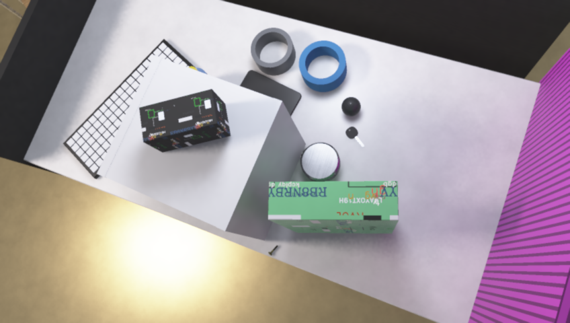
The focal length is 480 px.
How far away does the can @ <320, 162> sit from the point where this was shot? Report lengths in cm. 102.6 centimetres
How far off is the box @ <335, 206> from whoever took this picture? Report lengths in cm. 73.9 centimetres
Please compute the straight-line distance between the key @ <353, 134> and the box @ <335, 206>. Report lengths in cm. 35.2 centimetres
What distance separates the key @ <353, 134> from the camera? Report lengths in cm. 105.9 centimetres
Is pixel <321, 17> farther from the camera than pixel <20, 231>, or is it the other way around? pixel <20, 231>
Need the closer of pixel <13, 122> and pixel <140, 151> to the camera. pixel <140, 151>
